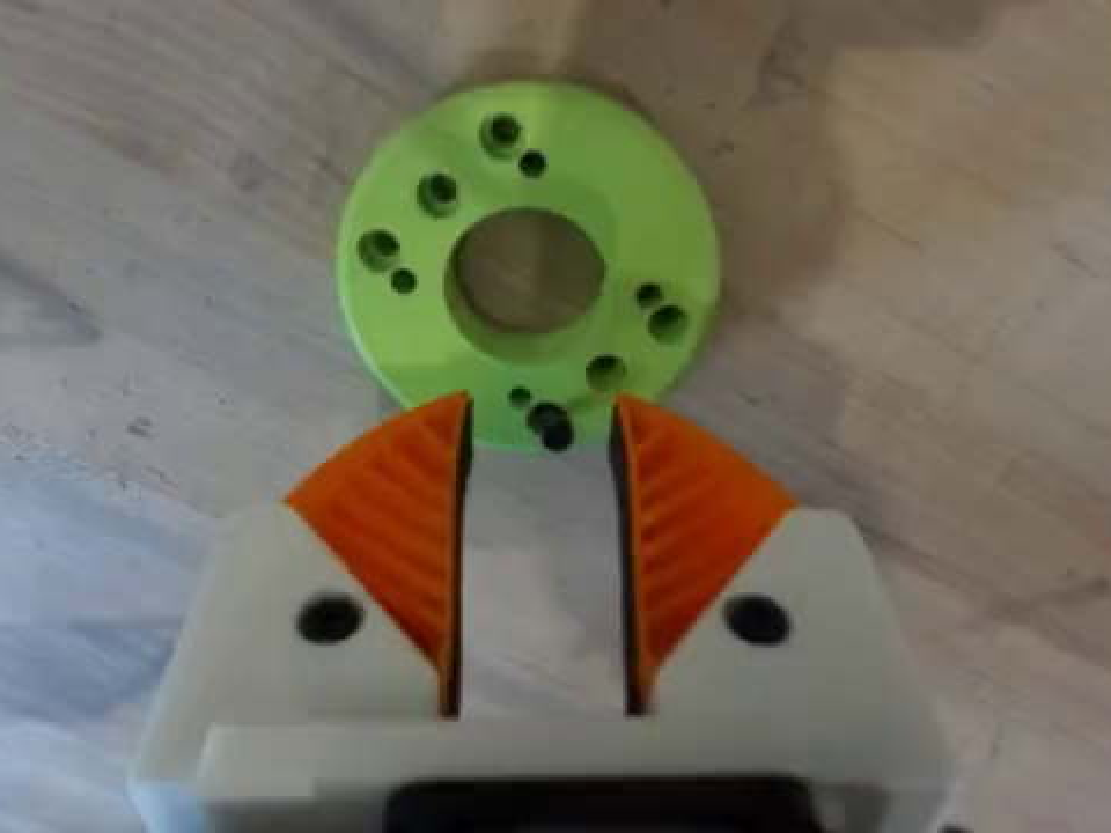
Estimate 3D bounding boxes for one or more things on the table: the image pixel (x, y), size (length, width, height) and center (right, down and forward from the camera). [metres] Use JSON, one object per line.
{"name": "green plastic ring", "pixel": [577, 153], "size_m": [0.086, 0.084, 0.021], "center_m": [-0.006, -0.037, 0.206]}

